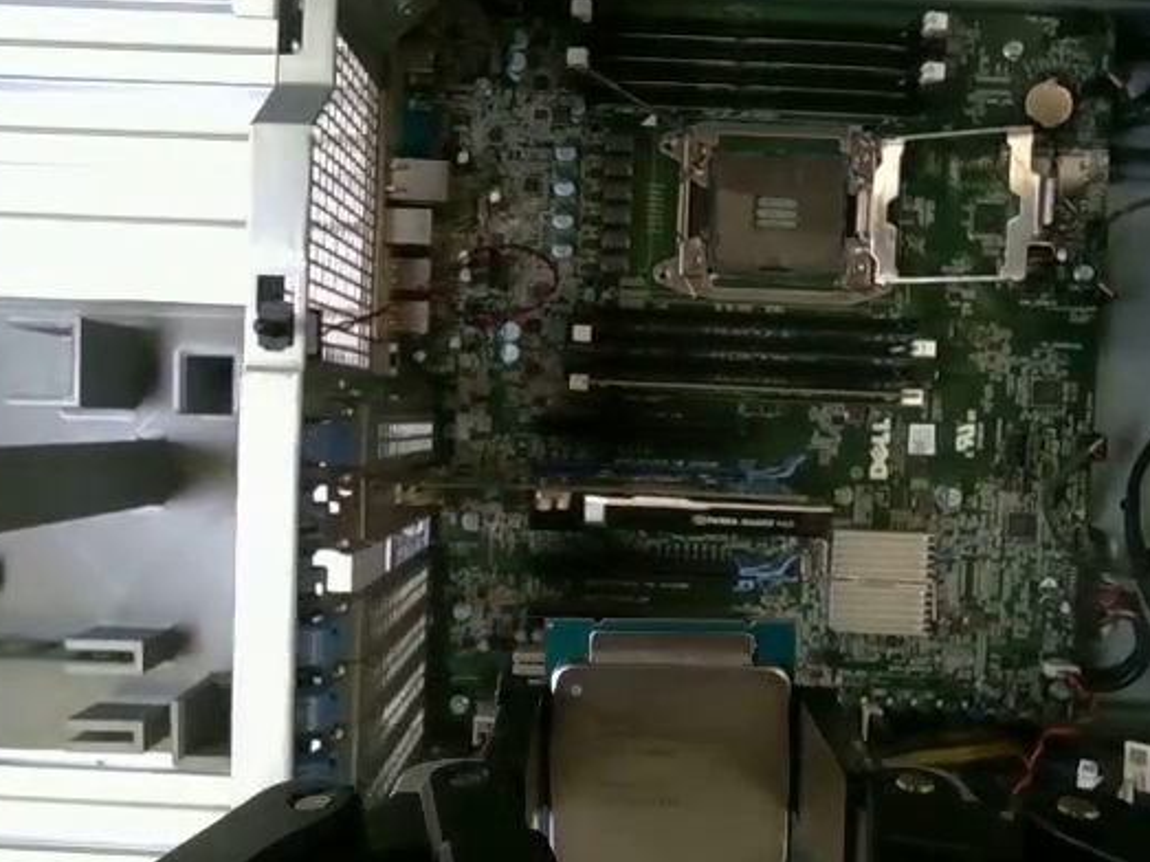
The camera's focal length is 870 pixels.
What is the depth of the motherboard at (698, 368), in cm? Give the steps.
Actual span ≈ 29.3 cm
Opposite edges: (423, 371), (1094, 365)
Span in the image = √((1094 - 423)² + (371 - 365)²) = 671 px
Depth = focal length · actual span / span in the image = 870 · 29.3 / 671 = 38.0 cm
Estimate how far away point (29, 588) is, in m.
0.402
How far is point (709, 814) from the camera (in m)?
0.156
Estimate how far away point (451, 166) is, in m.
0.375
